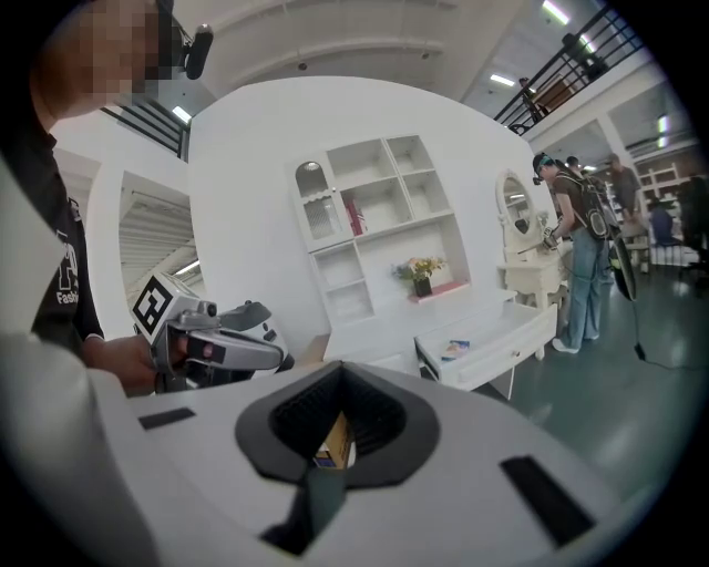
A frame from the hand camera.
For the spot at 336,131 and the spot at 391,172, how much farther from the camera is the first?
16.5 centimeters.

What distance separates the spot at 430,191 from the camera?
110.2 centimeters.

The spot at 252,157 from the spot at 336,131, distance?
80.1 centimeters.

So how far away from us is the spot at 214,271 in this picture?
129.8 centimeters.

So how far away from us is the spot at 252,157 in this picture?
120.5 centimeters.

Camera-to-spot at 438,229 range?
121.8 centimeters.

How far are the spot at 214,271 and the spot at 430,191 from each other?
195.2 centimeters.

